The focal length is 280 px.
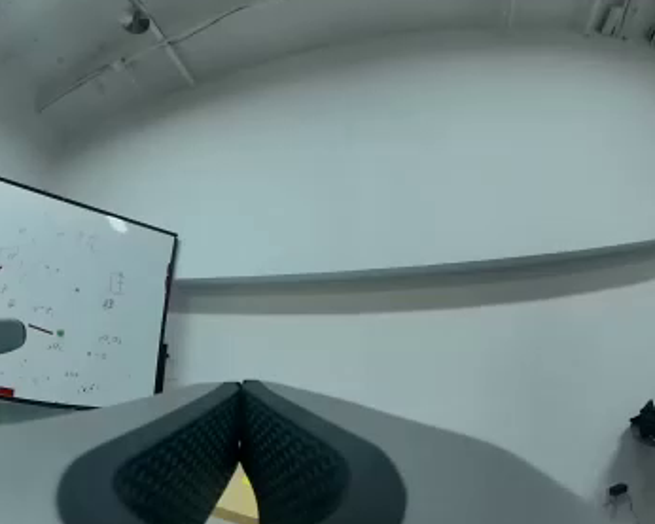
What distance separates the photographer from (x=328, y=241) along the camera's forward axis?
1237 mm

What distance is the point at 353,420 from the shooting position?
8.4 centimetres

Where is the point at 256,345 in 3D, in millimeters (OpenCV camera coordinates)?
(-321, 399, 1299)

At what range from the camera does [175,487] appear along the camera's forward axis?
0.208ft

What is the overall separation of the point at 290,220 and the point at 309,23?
1.376 metres

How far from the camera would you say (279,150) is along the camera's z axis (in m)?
1.440

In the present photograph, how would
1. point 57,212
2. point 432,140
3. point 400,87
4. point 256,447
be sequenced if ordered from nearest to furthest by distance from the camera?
point 256,447 < point 57,212 < point 432,140 < point 400,87

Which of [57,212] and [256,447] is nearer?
[256,447]

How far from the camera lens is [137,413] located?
68mm

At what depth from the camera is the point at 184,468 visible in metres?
0.068

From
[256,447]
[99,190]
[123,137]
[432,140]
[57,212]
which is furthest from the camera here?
[123,137]

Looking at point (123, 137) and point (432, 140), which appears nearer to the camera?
point (432, 140)

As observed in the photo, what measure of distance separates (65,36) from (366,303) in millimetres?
2954

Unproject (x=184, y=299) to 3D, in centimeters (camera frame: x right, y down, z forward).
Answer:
(-76.4, 21.9, 141.5)

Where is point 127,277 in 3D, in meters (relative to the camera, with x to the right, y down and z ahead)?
(-0.895, 0.083, 1.087)

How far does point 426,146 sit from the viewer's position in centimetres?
131.9

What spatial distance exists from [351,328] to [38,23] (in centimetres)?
314.6

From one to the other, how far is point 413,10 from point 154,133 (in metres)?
1.984

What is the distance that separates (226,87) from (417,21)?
1.383m

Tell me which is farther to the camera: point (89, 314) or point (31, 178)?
point (31, 178)

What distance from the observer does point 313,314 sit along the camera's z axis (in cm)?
131.4

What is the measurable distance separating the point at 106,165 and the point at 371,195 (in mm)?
1978

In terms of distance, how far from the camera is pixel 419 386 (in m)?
1.165
